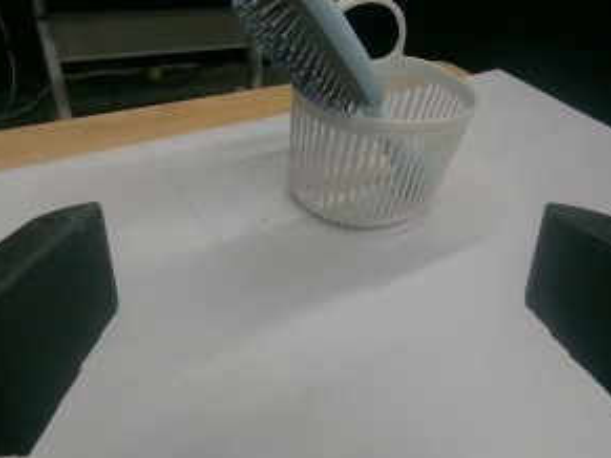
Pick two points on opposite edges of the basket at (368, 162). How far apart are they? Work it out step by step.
Real span ≈ 15.8 cm
Edge pixels: (304, 205), (442, 67)
Span in the image = √((442 - 304)² + (205 - 67)²) = 195 px
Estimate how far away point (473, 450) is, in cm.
23.2
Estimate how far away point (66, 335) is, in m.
0.075
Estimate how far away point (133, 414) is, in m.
0.221
